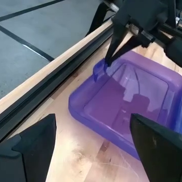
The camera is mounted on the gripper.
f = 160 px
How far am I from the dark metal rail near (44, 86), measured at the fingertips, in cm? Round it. 14 centimeters
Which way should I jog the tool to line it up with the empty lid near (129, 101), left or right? right
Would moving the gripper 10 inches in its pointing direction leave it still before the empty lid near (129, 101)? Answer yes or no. no
